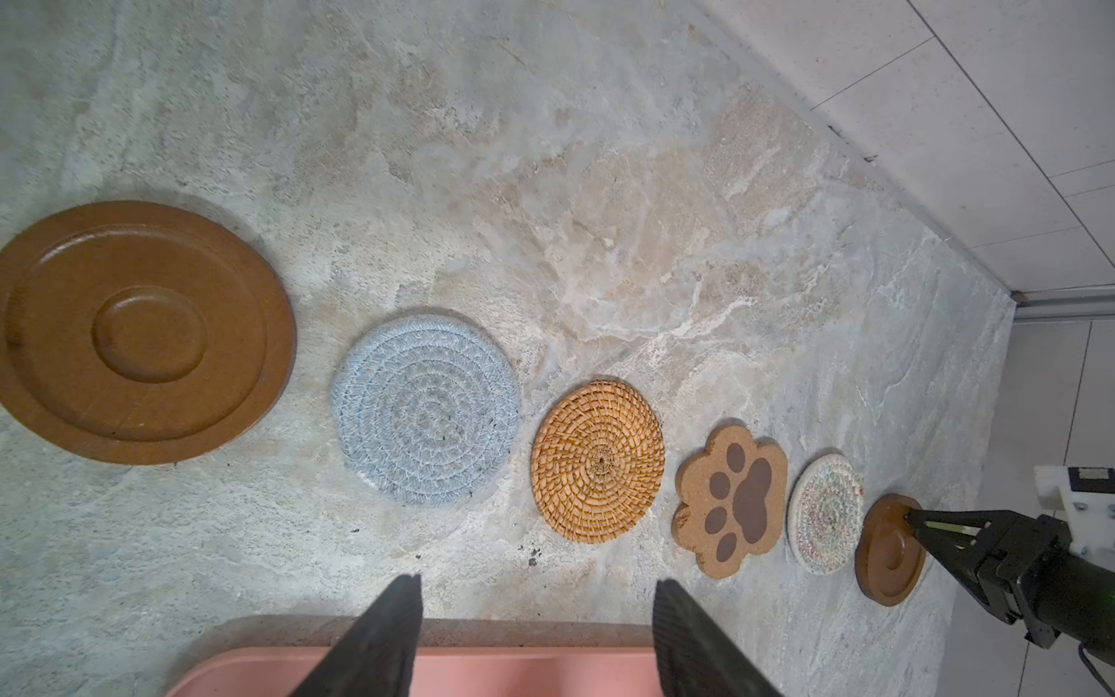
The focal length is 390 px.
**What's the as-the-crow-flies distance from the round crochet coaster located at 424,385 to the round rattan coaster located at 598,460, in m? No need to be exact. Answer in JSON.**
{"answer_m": 0.13}

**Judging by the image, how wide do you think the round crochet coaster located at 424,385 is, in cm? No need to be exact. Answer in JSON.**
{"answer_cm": 10}

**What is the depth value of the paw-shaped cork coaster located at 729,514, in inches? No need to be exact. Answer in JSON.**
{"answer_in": 12}

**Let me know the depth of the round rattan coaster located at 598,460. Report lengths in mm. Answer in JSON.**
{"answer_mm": 270}

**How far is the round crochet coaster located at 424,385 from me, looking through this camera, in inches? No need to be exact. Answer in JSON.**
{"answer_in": 9}

